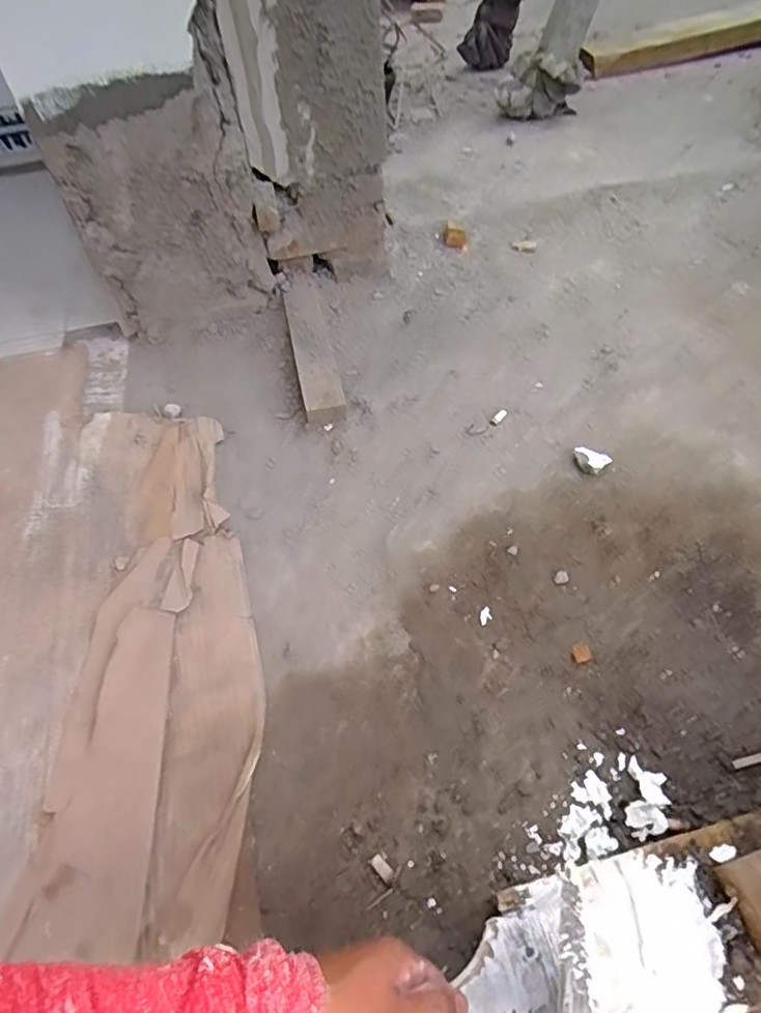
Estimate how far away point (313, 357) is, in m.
0.904
